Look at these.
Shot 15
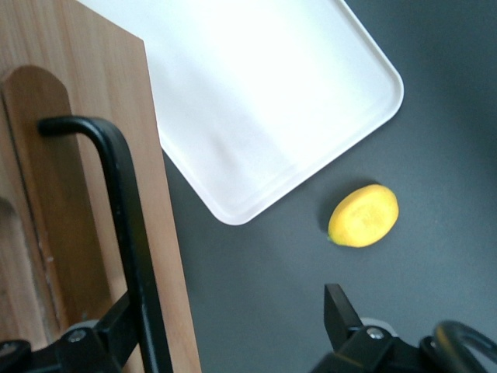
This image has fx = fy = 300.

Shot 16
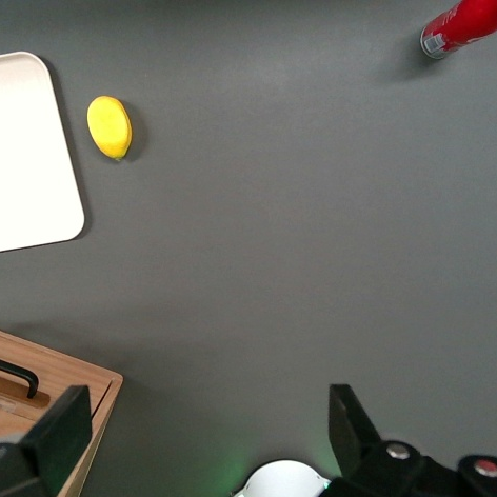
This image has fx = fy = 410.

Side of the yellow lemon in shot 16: left.
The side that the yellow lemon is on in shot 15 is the right.
